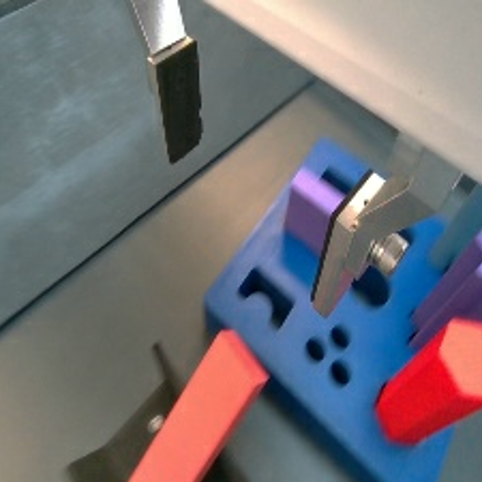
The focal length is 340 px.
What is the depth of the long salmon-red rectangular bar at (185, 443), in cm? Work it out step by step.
Physical size ≈ 4.3 cm
Opposite edges: (163, 429), (212, 460)
Apparent size = sqrt((212 - 163)^2 + (460 - 429)^2) = 58 px
Depth = focal length * physical size / apparent size = 340 * 4.3 / 58 = 25.2 cm
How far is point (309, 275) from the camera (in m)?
0.342
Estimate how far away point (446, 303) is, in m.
0.269
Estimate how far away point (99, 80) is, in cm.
38.8
